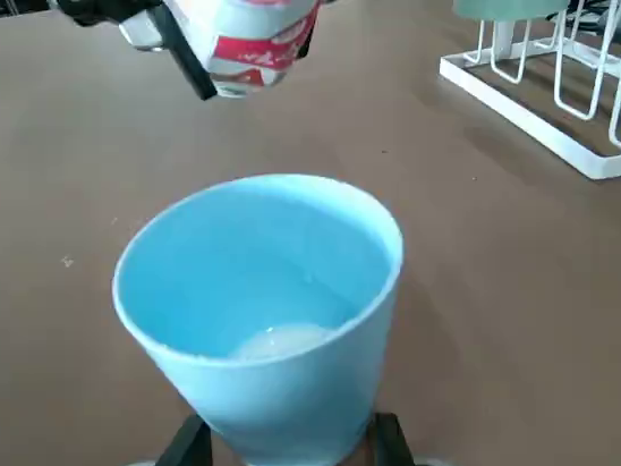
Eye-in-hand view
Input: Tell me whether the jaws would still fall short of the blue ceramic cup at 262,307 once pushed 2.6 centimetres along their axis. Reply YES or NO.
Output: NO
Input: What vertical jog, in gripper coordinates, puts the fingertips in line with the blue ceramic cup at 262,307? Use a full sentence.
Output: For the arm to point straight at the blue ceramic cup at 262,307, its up/down shift in the gripper frame is 4.0 centimetres up.
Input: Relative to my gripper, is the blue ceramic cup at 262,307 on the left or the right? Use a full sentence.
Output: To center on the blue ceramic cup at 262,307, the arm must translate left.
